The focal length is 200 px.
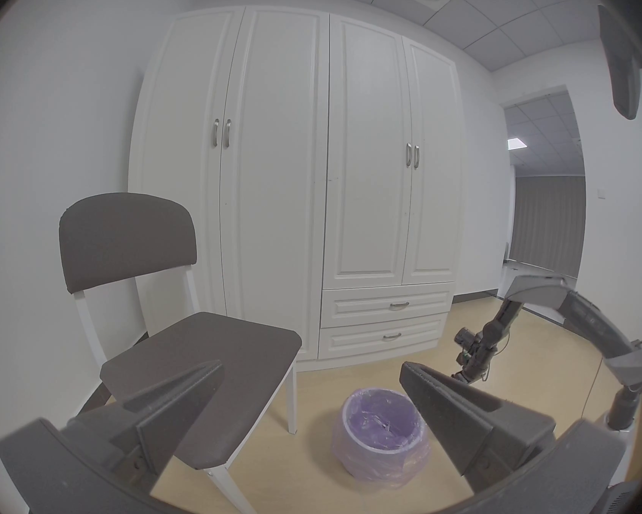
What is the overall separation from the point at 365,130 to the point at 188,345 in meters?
0.956

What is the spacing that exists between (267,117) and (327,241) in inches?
21.11

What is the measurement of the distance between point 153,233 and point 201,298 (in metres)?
0.377

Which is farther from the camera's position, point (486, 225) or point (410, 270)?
point (486, 225)

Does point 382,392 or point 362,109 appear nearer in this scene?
point 382,392

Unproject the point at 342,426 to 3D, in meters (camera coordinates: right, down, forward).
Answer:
(0.062, 0.433, 0.403)

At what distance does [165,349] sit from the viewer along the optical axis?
348mm

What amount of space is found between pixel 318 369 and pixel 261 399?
714 mm

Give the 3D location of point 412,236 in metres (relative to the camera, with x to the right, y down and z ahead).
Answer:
(0.431, -0.099, 0.883)

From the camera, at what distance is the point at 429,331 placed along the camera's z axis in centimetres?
103.7

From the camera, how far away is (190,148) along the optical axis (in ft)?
1.938

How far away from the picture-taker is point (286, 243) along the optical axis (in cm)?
74.8

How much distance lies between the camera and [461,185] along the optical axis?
90.6cm

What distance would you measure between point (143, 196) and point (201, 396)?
1.840ft

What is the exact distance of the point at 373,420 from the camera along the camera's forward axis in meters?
0.486

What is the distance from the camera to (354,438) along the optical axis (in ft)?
1.182

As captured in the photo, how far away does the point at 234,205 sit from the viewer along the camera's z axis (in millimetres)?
675

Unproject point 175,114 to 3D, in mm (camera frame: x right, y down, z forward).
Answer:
(-544, -559, 543)

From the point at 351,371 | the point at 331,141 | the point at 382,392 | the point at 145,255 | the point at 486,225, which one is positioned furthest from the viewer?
the point at 486,225

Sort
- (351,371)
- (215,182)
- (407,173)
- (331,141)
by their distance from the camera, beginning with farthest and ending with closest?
(351,371) → (407,173) → (331,141) → (215,182)

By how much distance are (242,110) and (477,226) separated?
6.959 feet

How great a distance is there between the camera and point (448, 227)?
93.0 centimetres

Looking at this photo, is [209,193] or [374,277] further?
[374,277]
